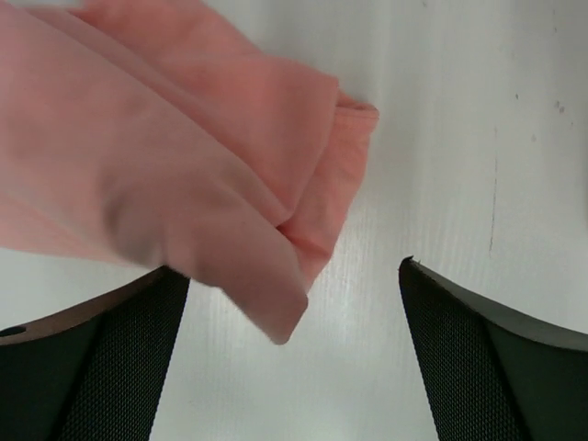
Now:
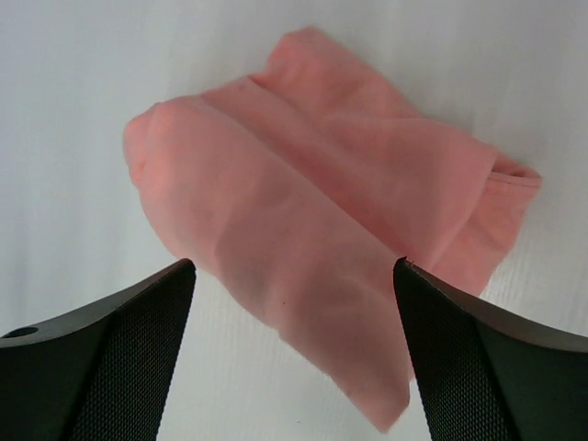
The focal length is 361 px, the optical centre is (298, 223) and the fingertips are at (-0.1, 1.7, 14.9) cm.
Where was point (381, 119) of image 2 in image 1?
[227, 57]
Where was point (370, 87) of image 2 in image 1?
[208, 25]
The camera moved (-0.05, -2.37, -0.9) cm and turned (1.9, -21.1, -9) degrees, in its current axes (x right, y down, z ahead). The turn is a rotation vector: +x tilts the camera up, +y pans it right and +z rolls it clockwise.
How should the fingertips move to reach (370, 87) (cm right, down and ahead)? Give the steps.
Match in image 1: (208, 25)
Lens distortion: small
Corrected for the turn = (208, 25) rotated by (-1.9, 21.1, 9) degrees = (373, 41)
Disparity in y = 41 - 87 = -46 px
Pixels from centre = 41 - 223 = -182 px
Depth = (focal length × move down - pixels from centre × move ahead) / disparity = (361 × (-2.37) - (-182) × (-0.9)) / (-46) = (-855.57 - 163.8) / (-46) = -1019.37 / (-46) = 22.2 cm
Right of the camera = (x - centre x) × depth / focal length = (370 - 298) × 22.2 / 361 = 4.4 cm
Down from the camera = (y - centre y) × depth / focal length = (87 - 223) × 22.2 / 361 = -8.4 cm
Offset = (right, down, depth) - fingertips = (4.4, -8.4, 22.2) - (-0.1, 1.7, 14.9) = (4.5, -10.1, 7.3) cm
Would closing now pinch that exact spot? no
